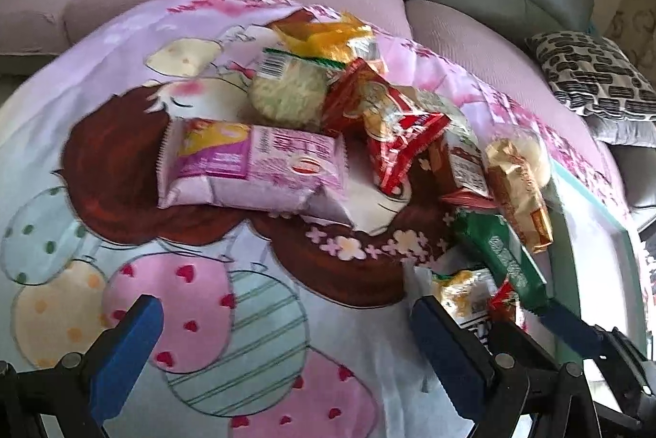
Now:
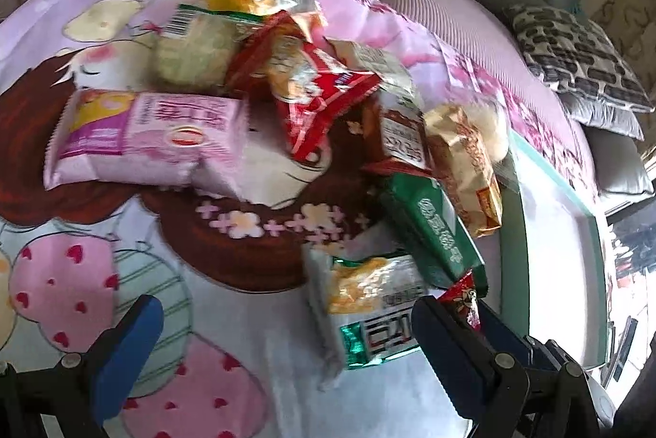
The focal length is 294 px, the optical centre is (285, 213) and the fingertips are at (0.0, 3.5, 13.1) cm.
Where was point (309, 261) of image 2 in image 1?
[410, 278]
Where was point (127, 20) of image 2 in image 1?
[211, 59]
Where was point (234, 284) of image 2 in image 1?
[345, 301]
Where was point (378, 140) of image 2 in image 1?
[450, 174]
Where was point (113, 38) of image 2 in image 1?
[199, 75]
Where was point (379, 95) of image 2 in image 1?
[444, 134]
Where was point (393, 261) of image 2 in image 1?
[476, 273]
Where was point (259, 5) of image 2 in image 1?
[340, 52]
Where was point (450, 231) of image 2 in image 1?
[516, 261]
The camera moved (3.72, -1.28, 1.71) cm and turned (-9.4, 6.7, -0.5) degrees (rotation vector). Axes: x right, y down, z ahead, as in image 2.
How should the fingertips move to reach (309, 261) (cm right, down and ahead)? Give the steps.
Same point in image 1: (410, 278)
Lens distortion: too large to triangulate
Estimated depth ≈ 13.3 cm
Right of the camera = (x − centre x) × depth / focal length = (309 − 285) × 13.3 / 294 = 1.1 cm
Down from the camera = (y − centre y) × depth / focal length = (261 − 213) × 13.3 / 294 = 2.2 cm
Offset = (right, down, depth) − fingertips = (1.1, 2.2, 13.3) − (0.0, 3.5, 13.1) = (1.1, -1.3, 0.2) cm
Would the fingertips close on that exact spot? maybe
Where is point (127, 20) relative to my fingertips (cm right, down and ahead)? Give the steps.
Same point in image 1: (211, 59)
Lens distortion: too large to triangulate
Estimated depth ≈ 16.6 cm
Right of the camera ≈ -12.1 cm
Down from the camera ≈ -14.9 cm
Offset = (right, down, depth) − fingertips = (-12.1, -14.9, 16.6) − (0.0, 3.5, 13.1) = (-12.1, -18.4, 3.5) cm
Would the fingertips close on that exact spot? no
